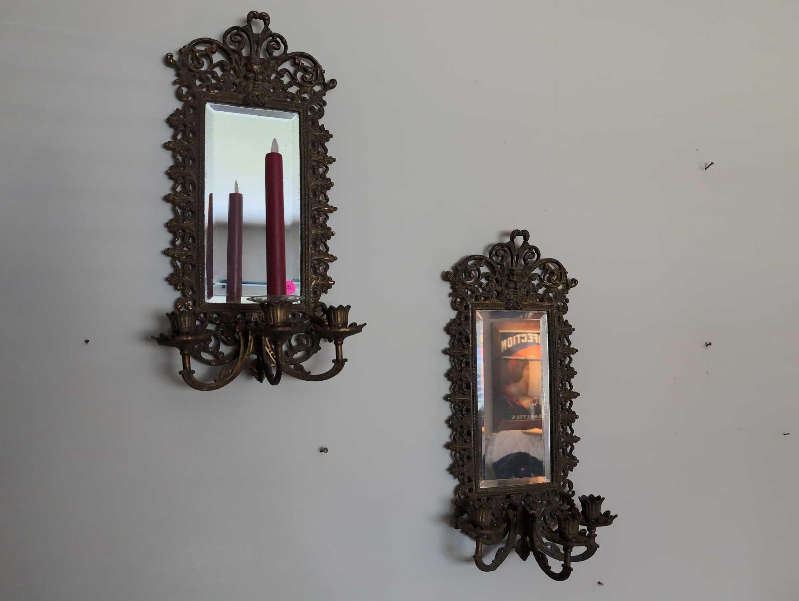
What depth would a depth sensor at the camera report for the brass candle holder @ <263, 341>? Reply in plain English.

In camera coordinates, the brass candle holder @ <263, 341> has a depth of 115.5 cm.

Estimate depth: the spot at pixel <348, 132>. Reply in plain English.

The spot at pixel <348, 132> is at a depth of 125.5 cm.

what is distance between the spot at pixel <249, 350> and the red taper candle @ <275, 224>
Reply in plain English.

The distance from the spot at pixel <249, 350> to the red taper candle @ <275, 224> is 14.7 cm.

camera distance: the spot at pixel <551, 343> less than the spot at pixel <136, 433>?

no

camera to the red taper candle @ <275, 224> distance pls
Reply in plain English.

Looking through the camera, the red taper candle @ <275, 224> is about 114.3 cm away.

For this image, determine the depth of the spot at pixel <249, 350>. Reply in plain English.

The photo places the spot at pixel <249, 350> at a depth of 115.9 cm.

